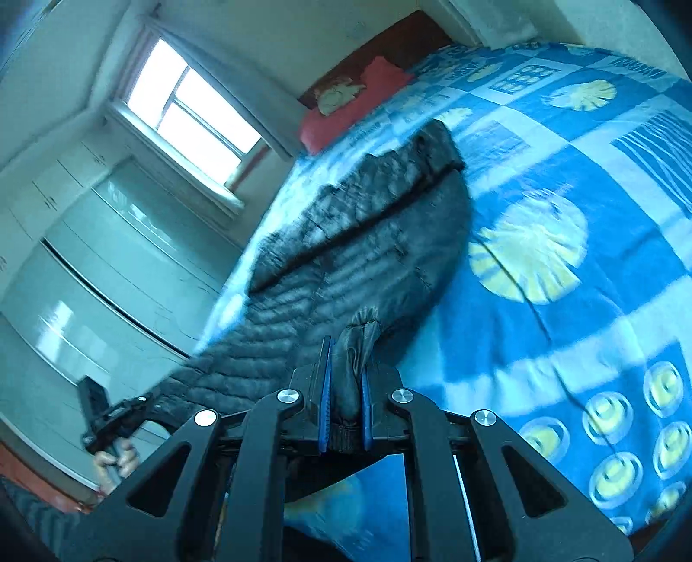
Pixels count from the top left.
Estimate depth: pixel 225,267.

104.9 in

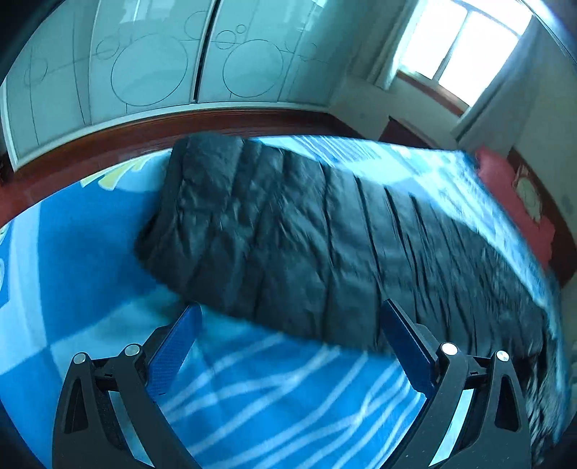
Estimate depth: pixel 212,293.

4.3 in

